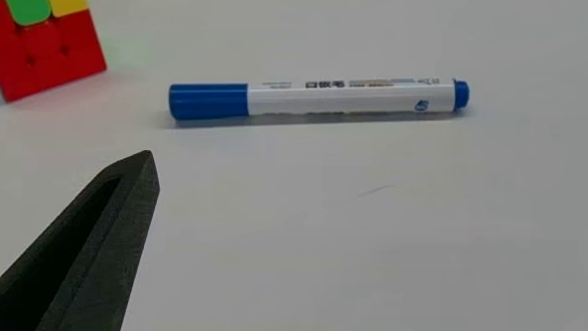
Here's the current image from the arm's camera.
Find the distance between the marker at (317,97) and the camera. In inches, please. Estimated at 14.3 inches.
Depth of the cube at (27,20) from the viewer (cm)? 37.7 centimeters from the camera.
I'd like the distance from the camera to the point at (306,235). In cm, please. That's 31.1 centimeters.
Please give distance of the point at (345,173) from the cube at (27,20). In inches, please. approx 7.9 inches
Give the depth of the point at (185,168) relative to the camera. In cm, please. Close to 35.2 centimeters.
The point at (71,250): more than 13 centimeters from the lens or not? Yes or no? no
